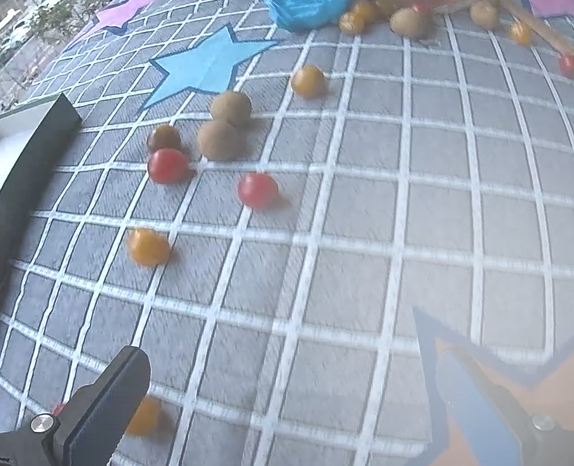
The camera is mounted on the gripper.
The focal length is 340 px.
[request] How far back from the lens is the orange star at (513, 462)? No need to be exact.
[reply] About 52 millimeters from the camera.
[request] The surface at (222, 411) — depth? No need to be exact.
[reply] It's about 132 millimeters away.
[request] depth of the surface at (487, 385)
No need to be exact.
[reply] Approximately 76 millimeters.
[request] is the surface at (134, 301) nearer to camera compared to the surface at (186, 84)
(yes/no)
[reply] yes
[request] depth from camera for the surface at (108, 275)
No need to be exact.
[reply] Depth: 179 millimeters.
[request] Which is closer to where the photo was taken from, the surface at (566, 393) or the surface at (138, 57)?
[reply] The surface at (566, 393) is closest.
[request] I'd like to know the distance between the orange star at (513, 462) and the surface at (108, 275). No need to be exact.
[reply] They're about 203 millimeters apart.
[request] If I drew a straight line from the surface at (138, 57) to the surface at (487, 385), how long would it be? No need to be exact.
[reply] It's about 387 millimeters.
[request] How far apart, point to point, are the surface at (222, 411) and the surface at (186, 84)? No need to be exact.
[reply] Roughly 238 millimeters in a straight line.
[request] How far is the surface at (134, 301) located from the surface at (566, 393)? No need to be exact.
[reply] I'd say 218 millimeters.
